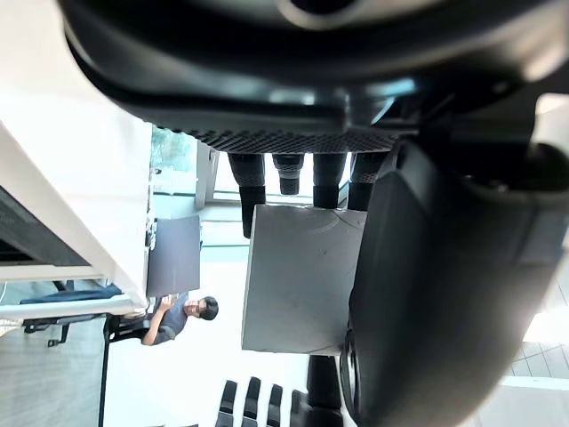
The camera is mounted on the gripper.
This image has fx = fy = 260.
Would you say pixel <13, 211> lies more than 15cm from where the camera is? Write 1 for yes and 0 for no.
1
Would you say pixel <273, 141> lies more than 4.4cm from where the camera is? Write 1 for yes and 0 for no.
1
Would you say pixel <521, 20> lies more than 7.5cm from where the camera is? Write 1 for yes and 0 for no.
0
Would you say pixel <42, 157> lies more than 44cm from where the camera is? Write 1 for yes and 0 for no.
0
